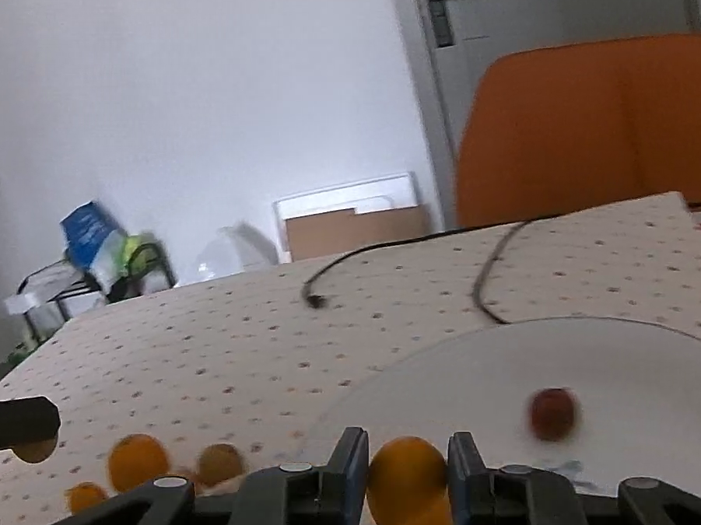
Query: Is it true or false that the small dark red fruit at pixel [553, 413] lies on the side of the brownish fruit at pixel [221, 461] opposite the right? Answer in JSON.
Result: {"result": "false"}
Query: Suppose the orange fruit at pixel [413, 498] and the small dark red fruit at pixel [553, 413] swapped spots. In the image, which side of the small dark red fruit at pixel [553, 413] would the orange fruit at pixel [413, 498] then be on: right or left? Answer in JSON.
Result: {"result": "right"}
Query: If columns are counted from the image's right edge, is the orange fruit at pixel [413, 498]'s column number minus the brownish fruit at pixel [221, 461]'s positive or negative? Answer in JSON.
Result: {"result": "negative"}
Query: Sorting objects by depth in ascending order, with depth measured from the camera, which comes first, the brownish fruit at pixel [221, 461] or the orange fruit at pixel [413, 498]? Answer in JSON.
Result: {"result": "the orange fruit"}
